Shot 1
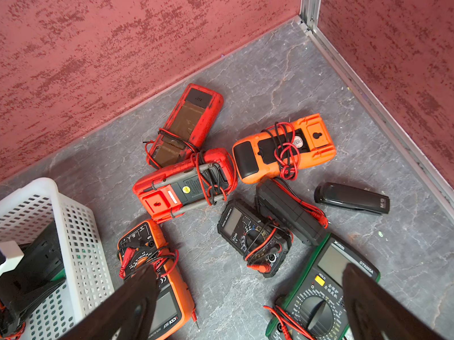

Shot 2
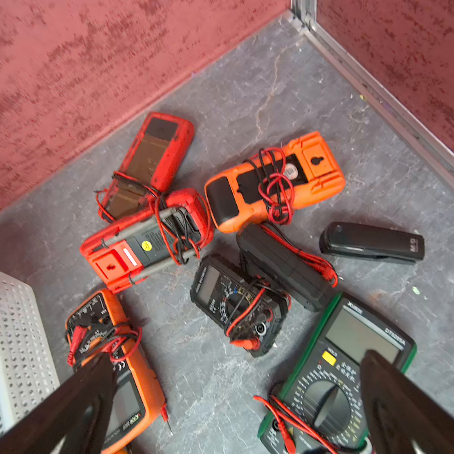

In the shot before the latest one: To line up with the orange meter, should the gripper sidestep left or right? left
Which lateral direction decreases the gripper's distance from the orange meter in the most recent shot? right
